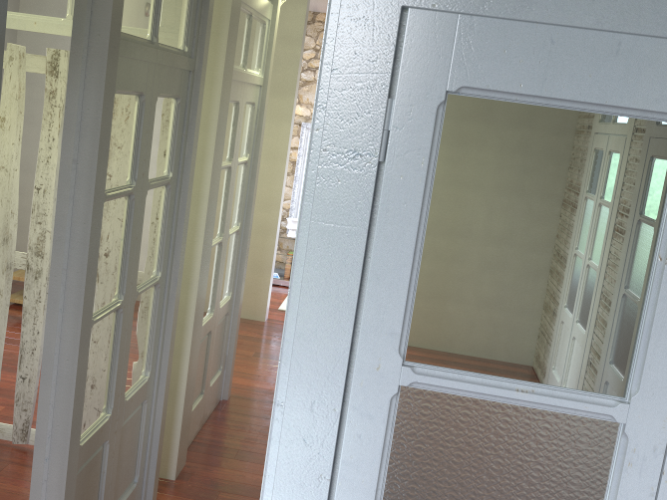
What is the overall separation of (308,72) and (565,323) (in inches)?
337

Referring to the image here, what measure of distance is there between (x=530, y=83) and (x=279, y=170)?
6.55 m

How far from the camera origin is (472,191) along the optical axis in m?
1.42

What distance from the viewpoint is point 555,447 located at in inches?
57.9

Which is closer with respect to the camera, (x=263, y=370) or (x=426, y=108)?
(x=426, y=108)

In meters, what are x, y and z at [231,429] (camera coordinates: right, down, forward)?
(-0.62, 1.10, 5.37)

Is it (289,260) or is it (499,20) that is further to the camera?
(289,260)

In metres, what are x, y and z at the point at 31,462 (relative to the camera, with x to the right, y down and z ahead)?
(-1.57, 1.10, 4.50)

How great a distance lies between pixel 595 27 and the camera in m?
1.34

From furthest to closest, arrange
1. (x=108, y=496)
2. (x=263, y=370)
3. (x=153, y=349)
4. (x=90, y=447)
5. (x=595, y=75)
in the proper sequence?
(x=263, y=370) > (x=153, y=349) > (x=108, y=496) > (x=90, y=447) > (x=595, y=75)

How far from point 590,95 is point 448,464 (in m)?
0.64

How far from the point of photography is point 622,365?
1.44 meters

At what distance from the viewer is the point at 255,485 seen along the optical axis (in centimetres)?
465

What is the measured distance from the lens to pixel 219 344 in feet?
18.2

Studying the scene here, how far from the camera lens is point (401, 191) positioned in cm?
141

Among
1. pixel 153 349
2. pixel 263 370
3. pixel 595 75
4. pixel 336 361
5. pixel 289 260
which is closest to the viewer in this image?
pixel 595 75

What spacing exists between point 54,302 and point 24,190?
5.75m

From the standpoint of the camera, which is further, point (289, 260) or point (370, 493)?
point (289, 260)

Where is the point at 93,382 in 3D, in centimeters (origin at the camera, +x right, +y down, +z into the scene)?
(-126, 70, 456)

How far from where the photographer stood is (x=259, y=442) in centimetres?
524

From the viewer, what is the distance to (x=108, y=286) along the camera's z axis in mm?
4474

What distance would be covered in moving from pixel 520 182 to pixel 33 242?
11.7 ft

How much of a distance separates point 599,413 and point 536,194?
0.37m
